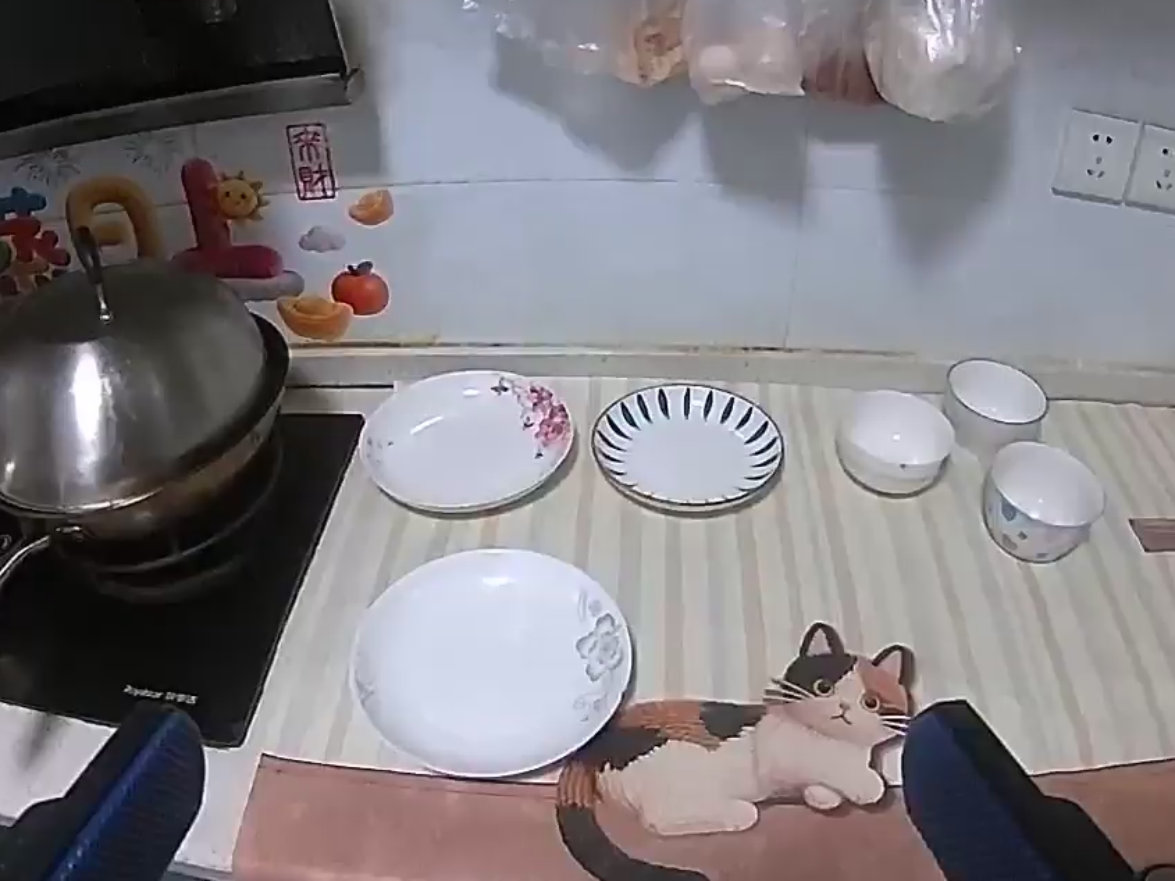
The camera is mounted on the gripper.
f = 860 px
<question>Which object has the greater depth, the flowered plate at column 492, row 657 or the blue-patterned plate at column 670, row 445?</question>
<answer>blue-patterned plate</answer>
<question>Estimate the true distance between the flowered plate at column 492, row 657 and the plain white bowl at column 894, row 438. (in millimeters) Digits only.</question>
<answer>415</answer>
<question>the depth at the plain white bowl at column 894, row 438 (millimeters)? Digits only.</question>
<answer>750</answer>
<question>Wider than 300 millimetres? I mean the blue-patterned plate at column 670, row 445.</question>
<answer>No.</answer>
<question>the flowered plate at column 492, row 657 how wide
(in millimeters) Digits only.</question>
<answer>208</answer>
